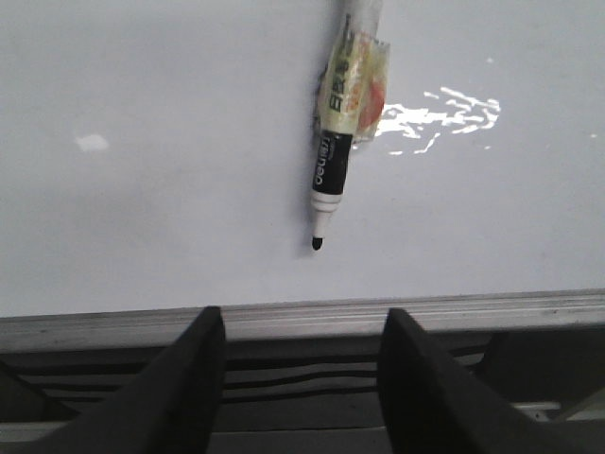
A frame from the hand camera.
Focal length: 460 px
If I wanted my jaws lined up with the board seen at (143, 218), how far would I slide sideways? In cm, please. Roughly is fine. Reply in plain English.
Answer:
I'd say 8 centimetres left.
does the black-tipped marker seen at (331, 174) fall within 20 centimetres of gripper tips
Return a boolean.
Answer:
True
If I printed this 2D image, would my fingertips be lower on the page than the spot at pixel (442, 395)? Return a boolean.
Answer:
False.
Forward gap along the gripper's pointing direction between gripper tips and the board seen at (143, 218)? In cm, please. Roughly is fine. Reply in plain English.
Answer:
Approx. 12 centimetres.
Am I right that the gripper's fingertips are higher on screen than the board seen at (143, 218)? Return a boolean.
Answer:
False.
